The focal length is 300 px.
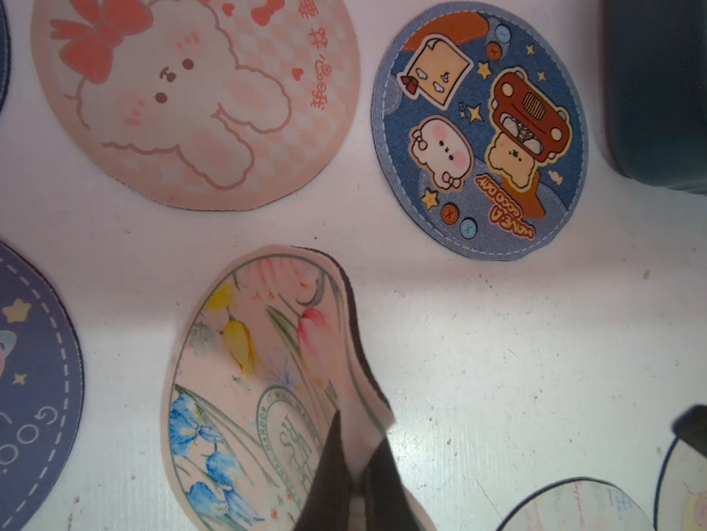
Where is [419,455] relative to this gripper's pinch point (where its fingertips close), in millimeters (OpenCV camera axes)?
(45, 68, 102)

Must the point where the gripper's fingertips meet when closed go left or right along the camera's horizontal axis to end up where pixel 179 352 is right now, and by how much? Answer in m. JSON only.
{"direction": "left", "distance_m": 0.095}

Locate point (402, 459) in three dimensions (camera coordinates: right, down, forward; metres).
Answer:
(0.032, 0.118, 0.195)

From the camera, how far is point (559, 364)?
9.01 inches

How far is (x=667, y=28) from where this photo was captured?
0.204 m

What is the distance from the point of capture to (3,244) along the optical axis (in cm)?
14.7

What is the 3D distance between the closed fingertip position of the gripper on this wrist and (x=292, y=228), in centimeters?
11.9

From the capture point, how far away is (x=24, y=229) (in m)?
0.150

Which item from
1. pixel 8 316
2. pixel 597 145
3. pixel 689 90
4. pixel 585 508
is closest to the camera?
pixel 8 316

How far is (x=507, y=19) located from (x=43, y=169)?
0.321 m

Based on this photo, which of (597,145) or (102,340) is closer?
(102,340)

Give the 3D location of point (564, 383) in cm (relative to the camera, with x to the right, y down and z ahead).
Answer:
(16.0, 8.4, 22.9)

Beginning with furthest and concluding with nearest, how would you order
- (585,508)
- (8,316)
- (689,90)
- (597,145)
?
1. (597,145)
2. (585,508)
3. (689,90)
4. (8,316)

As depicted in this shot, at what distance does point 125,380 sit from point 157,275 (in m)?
0.055

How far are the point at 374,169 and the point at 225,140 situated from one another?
0.309 ft

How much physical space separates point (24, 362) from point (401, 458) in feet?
0.703

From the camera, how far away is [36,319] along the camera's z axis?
5.87 inches

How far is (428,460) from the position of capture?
7.86 inches

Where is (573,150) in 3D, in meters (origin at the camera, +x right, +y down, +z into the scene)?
(0.177, -0.086, 0.239)

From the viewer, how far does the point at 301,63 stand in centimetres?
18.9

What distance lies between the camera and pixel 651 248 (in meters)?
0.259

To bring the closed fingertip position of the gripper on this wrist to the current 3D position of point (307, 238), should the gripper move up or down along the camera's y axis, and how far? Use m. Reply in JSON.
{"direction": "up", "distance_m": 0.065}

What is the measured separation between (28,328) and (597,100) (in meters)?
0.417

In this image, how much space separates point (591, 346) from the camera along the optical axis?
0.237m

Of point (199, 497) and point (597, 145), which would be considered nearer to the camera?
point (199, 497)

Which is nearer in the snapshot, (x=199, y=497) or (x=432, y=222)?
(x=199, y=497)

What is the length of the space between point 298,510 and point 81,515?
5.28 inches
